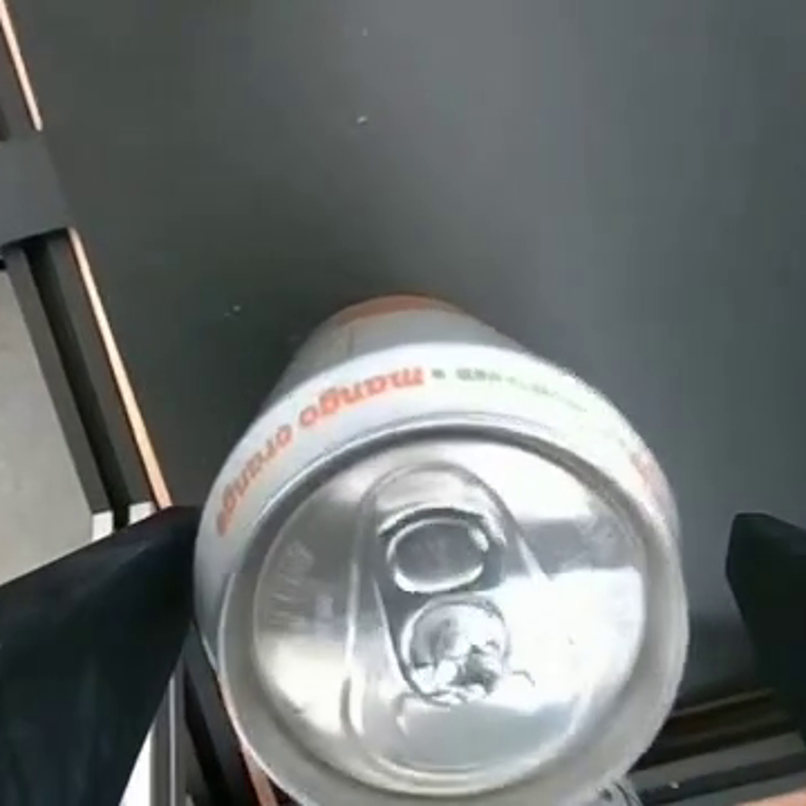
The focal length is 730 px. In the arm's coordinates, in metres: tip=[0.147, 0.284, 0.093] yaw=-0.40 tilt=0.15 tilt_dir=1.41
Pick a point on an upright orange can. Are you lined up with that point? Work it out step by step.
Upright orange can: pixel (437, 587)
Going straight down, the gripper lands at: (471, 528)
Gap right in the image: about -0.004 m
Gap up in the image: about 0.003 m
Image right, in the arm's axes = (cos(yaw), sin(yaw)) = (cos(-0.40), sin(-0.40)) = (0.921, -0.389)
Image up, in the arm's axes = (-sin(yaw), cos(yaw)) = (0.389, 0.921)
Move = gap right * image right + gap up * image up = -0.004 * (0.921, -0.389) + 0.003 * (0.389, 0.921) = (-0.003, 0.004) m
New position = tip + move = (0.147, 0.284) + (-0.003, 0.004) = (0.144, 0.288) m
Length of the move = sqrt((-0.003)^2 + 0.004^2) = 0.005 m
Lined up (within 0.02 m)? 0.005 < 0.02, so yes
